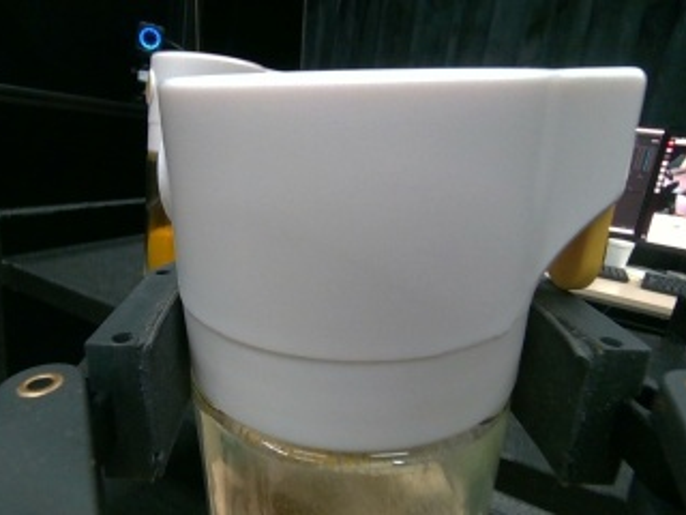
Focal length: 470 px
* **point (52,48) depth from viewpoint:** 0.97 meters
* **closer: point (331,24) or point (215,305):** point (215,305)
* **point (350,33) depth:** 2.54 meters
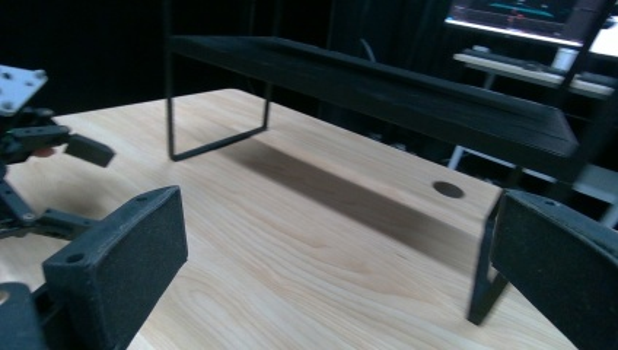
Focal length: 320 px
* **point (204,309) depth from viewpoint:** 0.20 meters
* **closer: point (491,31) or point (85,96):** point (85,96)
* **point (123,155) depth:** 0.35 meters
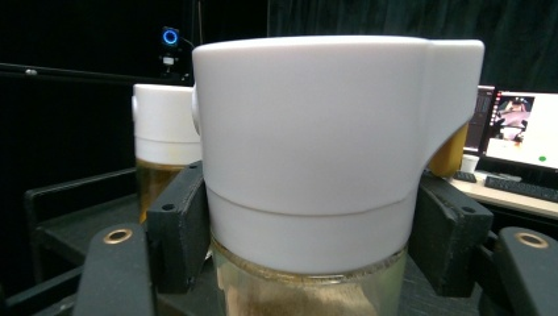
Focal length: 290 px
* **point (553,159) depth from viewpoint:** 1.33 meters
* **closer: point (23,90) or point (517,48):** point (23,90)
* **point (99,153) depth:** 1.02 meters
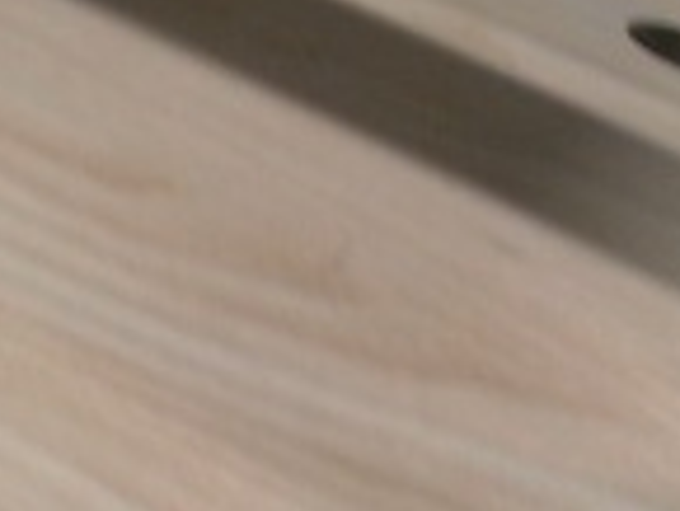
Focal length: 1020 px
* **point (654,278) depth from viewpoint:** 0.33 meters
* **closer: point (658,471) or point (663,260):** point (658,471)
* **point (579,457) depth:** 0.25 meters
